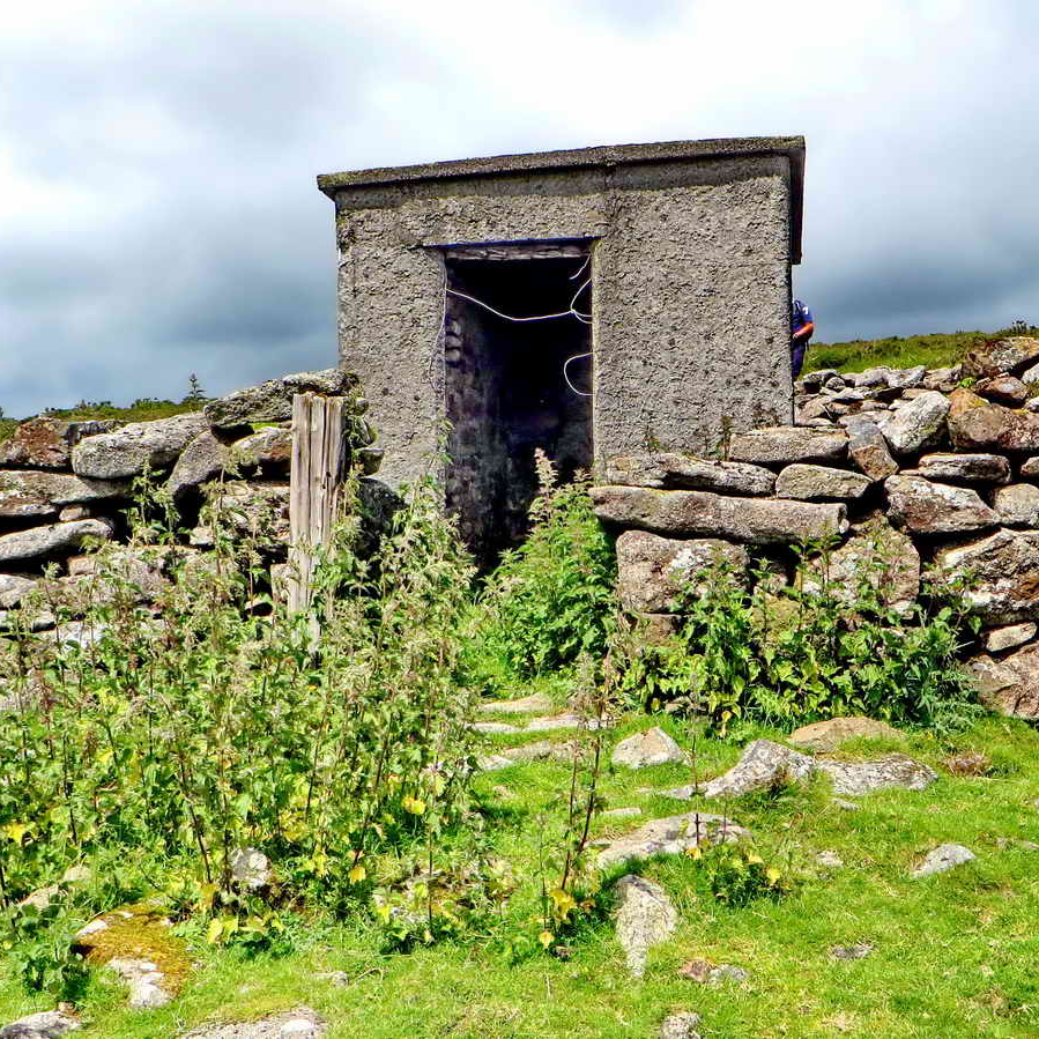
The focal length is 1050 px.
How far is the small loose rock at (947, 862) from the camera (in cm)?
558.2
